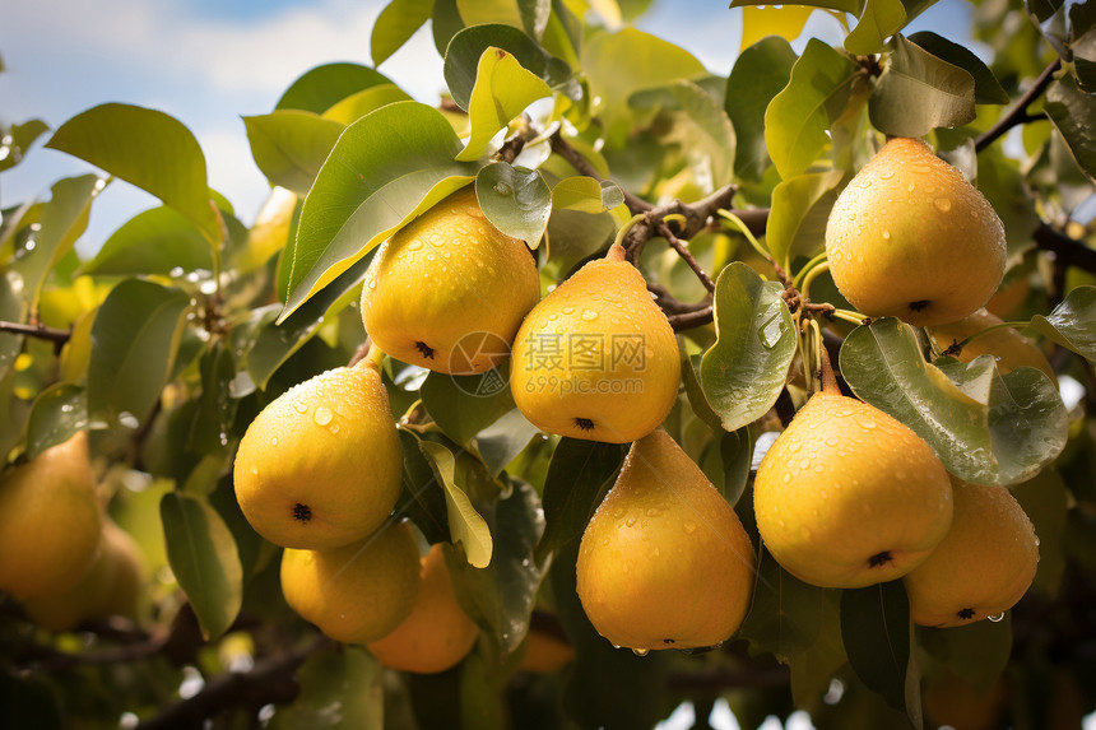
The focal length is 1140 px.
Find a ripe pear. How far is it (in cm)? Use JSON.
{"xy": [665, 554], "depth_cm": 42.4}
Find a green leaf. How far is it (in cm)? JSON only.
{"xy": [371, 191], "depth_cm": 46.1}
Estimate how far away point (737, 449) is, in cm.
48.4
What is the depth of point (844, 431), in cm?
41.0
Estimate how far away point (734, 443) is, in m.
0.487
